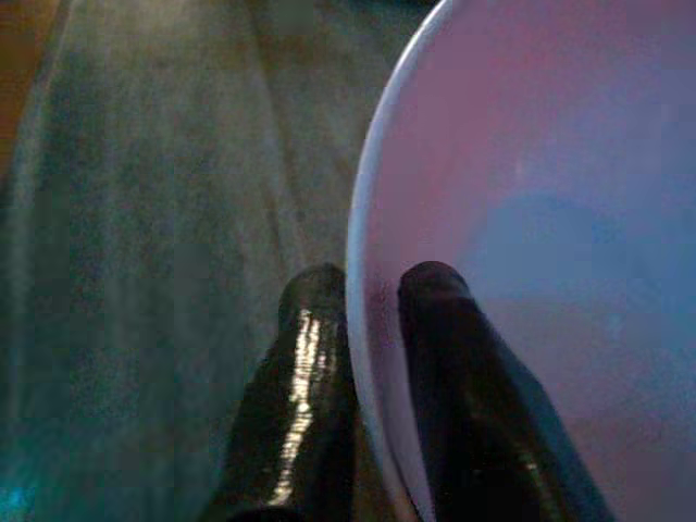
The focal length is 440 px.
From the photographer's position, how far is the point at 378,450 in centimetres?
6.8

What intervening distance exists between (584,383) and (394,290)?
0.220 ft

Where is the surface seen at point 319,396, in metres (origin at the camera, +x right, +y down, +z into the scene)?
(-0.004, 0.020, 0.062)

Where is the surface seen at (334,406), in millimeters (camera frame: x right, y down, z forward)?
(-2, 21, 61)

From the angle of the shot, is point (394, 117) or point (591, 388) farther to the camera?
point (591, 388)

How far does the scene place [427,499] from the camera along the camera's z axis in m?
0.081

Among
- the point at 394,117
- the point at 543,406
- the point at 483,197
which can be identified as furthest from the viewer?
the point at 483,197

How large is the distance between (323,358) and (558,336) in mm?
85

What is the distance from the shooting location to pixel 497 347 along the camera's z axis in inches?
2.67

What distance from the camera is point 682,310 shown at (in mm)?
126

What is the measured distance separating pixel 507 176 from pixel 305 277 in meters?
0.070

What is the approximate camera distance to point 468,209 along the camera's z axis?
118 mm

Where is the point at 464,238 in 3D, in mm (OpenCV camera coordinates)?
(32, -4, 119)

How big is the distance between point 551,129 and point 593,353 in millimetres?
64

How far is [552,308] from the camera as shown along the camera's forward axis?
124 mm

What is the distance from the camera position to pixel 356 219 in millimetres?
82

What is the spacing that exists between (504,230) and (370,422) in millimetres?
76

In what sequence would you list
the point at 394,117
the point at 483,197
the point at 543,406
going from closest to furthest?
the point at 543,406
the point at 394,117
the point at 483,197

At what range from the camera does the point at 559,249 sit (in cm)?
12.7

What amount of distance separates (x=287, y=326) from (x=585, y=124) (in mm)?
106

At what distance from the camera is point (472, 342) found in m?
0.067

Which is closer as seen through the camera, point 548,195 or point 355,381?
point 355,381

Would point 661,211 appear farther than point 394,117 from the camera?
Yes
